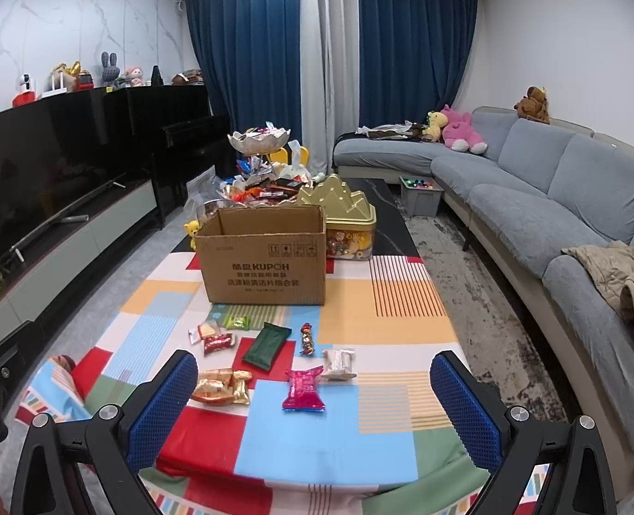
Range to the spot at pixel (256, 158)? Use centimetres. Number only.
120.8

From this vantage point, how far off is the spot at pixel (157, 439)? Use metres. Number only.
0.067

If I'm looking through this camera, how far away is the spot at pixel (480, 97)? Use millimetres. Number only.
2334

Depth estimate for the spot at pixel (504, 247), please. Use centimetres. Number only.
102.9

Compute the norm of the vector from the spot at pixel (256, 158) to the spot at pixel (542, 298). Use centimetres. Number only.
128.9

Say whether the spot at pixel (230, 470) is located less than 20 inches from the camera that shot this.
Yes.

